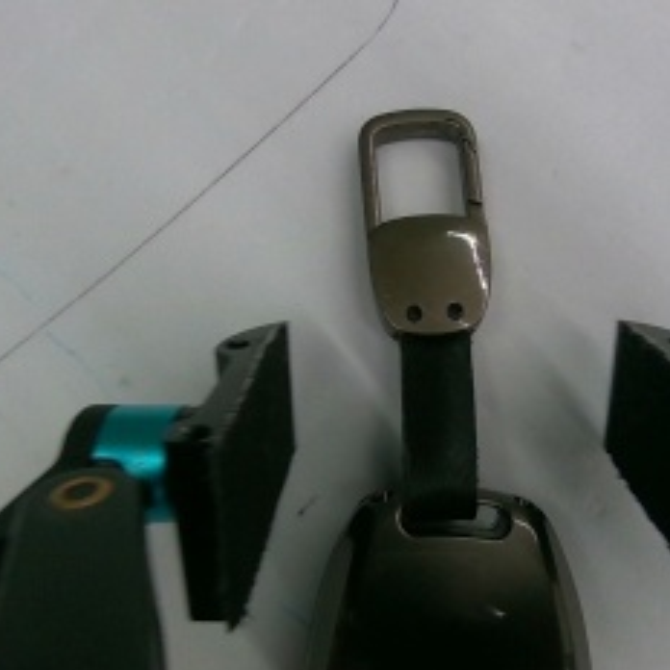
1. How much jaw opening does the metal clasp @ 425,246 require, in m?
0.019 m
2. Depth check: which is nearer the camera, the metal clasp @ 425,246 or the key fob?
The key fob
